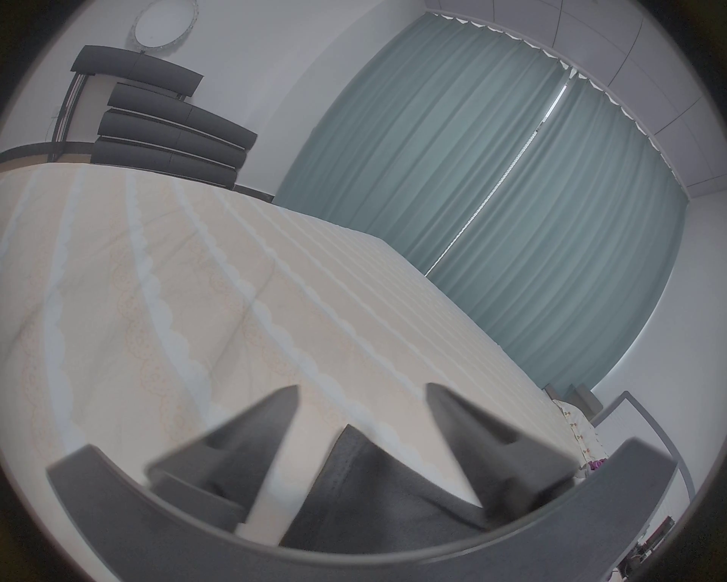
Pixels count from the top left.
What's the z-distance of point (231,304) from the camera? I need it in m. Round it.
0.14 metres
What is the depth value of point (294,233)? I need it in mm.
354 millimetres
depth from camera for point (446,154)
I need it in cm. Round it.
116 centimetres
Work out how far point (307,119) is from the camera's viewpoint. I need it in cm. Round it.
141 centimetres
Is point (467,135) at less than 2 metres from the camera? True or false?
True
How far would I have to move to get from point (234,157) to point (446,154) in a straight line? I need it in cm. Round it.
162 centimetres
